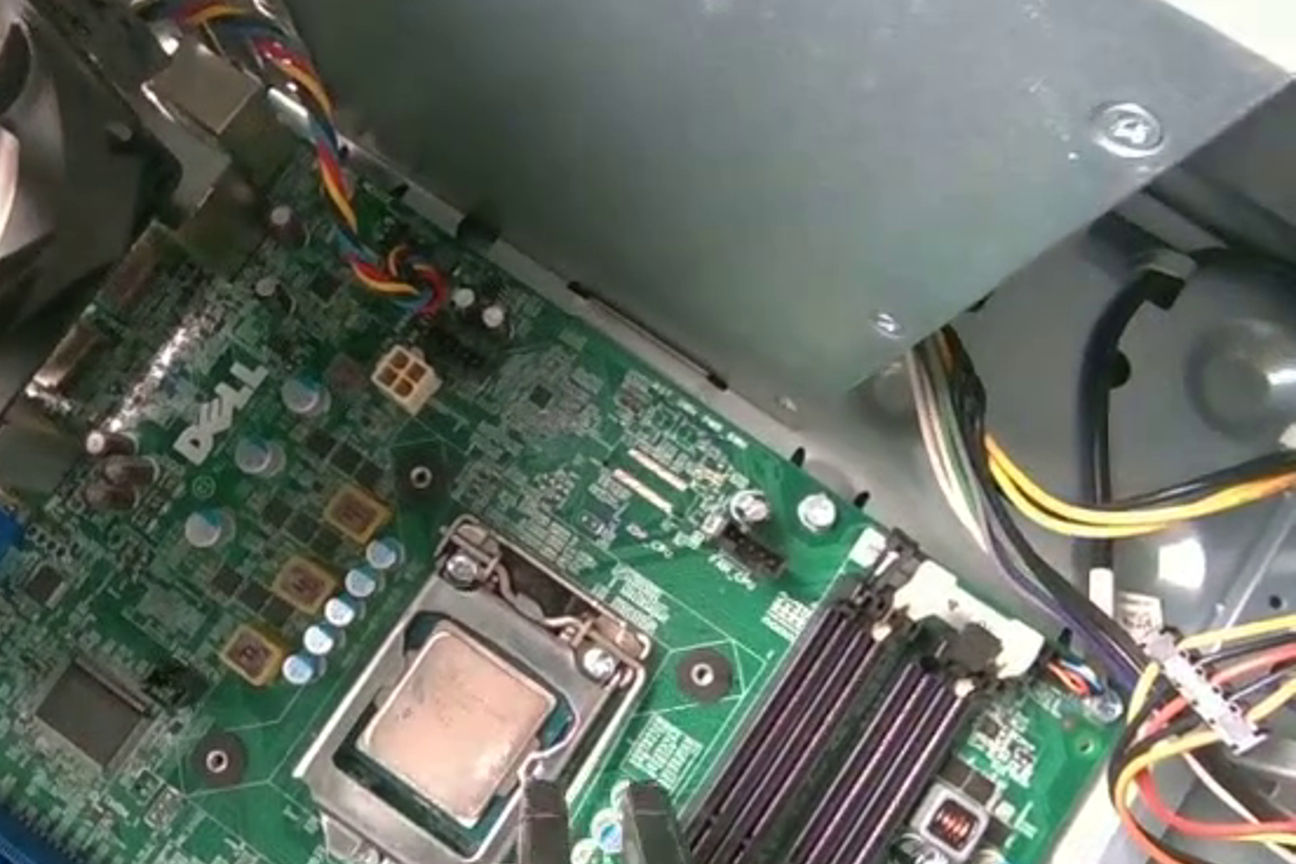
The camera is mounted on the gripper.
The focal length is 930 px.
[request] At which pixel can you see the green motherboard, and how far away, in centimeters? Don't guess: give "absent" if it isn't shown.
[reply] [149, 590], 20.4 cm
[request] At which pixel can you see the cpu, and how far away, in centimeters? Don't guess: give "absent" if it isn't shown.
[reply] [461, 733], 19.3 cm
